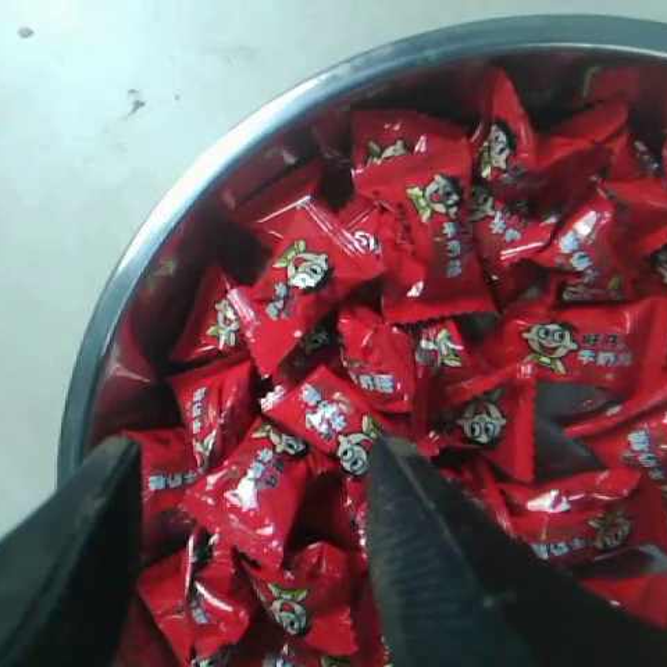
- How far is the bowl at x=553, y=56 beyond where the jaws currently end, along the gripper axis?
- 7 cm
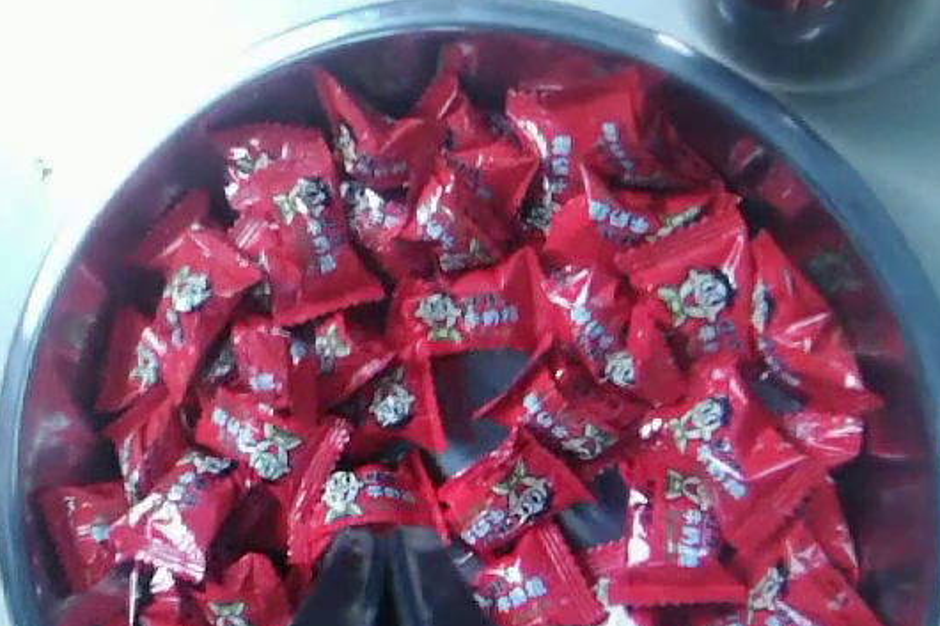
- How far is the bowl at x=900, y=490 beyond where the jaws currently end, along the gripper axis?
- 6 cm
